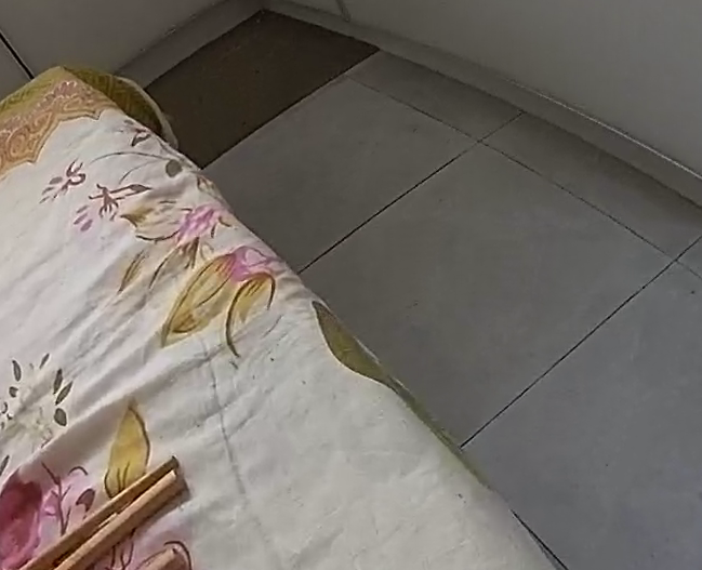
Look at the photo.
- Judge whether the point at x=504, y=1 lies more than 100 cm away from the camera.
= No.
- Judge whether the point at x=267, y=484 lies more than 9 cm away from the camera.
= Yes.
- Judge whether the point at x=608, y=45 lies more than 100 cm away from the camera.
= No.
- Judge whether the point at x=464, y=528 lies more than 40 cm away from the camera.
= No.
- Judge whether the point at x=398, y=274 lies more than 120 cm away from the camera.
= No.
- Judge whether the point at x=210, y=27 lies more than 90 cm away from the camera.
= Yes.
- Next, the distance between the point at x=630, y=306 and the point at x=398, y=274. I need it in centimetres.
= 24.2
